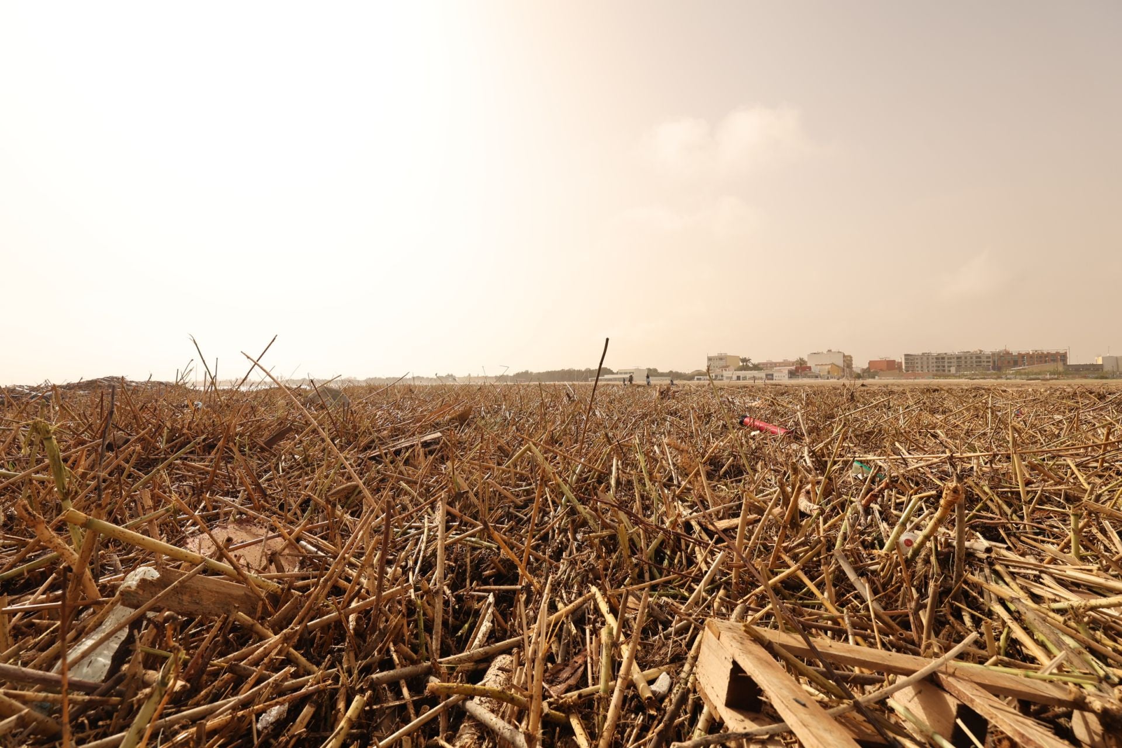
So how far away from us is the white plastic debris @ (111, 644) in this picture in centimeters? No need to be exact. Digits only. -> 103
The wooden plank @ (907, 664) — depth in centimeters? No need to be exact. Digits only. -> 103
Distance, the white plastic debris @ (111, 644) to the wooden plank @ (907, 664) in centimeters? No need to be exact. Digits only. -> 144
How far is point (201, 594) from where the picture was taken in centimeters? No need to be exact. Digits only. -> 104
